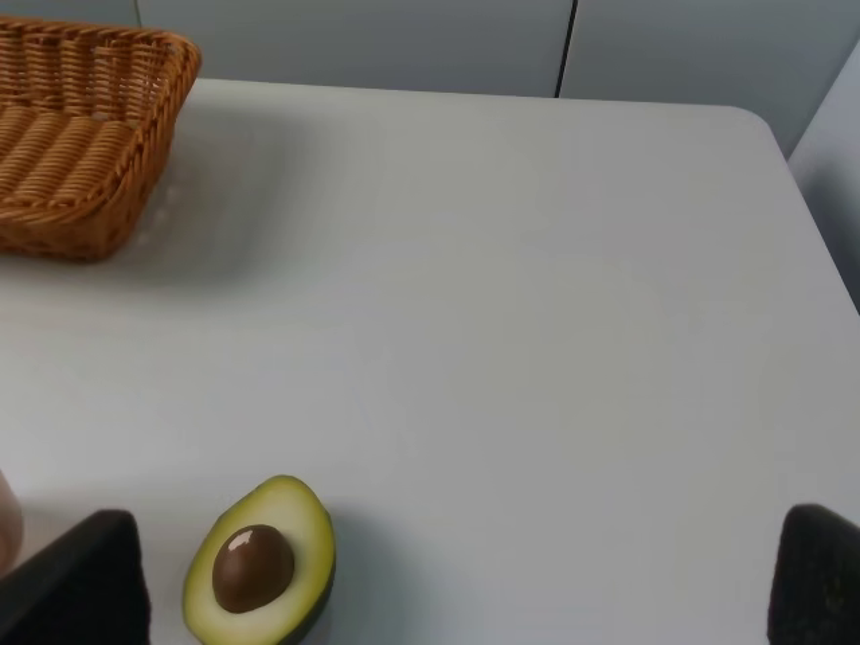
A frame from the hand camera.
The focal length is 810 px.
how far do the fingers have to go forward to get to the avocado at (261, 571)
174 mm

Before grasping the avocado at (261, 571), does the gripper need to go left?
Yep

